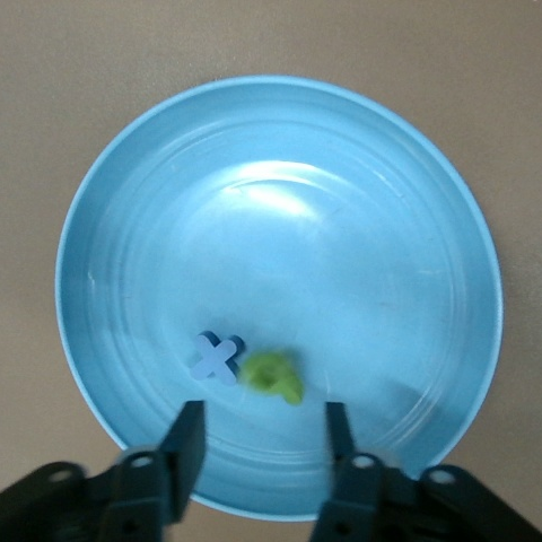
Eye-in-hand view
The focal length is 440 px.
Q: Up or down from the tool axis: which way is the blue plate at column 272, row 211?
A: up
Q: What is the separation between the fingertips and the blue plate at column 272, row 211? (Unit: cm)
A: around 10.0 cm
